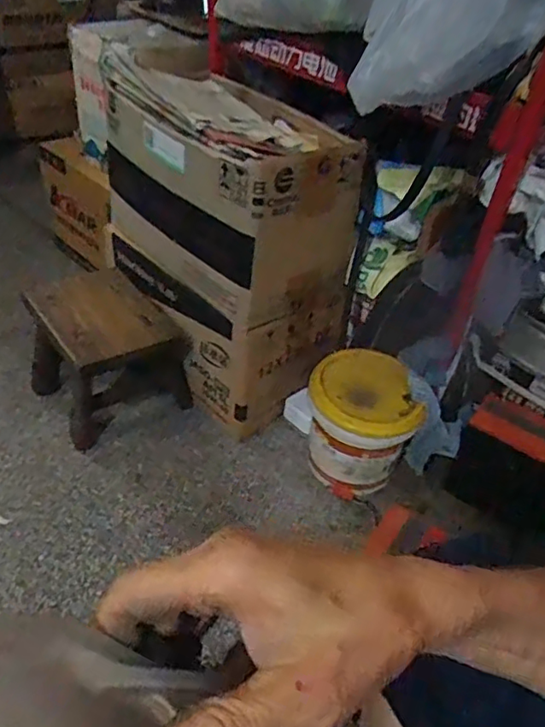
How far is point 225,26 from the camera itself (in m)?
1.02

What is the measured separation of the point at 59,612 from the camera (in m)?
0.76

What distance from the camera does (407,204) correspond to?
0.91 meters

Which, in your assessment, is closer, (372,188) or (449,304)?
(372,188)

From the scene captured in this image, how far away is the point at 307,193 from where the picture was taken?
31.86 inches

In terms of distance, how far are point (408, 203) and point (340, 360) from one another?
262mm

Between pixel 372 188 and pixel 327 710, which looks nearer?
pixel 327 710

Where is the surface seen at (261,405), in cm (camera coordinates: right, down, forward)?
(-1.9, 7.4, 102.4)

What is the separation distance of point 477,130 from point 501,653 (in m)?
0.77

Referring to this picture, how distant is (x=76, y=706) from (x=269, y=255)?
0.72m

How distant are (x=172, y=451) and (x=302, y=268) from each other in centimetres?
37.7

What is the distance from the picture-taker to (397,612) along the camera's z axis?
0.699 ft

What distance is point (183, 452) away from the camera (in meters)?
0.99

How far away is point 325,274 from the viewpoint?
0.93 meters

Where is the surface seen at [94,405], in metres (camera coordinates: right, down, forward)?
(-0.320, 0.076, 1.051)

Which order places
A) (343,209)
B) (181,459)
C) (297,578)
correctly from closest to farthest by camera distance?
(297,578), (343,209), (181,459)

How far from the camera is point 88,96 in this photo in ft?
3.89

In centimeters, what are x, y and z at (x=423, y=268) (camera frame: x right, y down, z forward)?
(24.5, -15.3, 95.0)

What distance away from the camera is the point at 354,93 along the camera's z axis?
2.279 feet

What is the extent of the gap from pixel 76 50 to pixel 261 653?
49.88 inches

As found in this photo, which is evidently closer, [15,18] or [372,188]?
[372,188]

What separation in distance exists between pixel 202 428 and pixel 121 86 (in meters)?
0.57

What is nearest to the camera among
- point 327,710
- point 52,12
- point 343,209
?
point 327,710
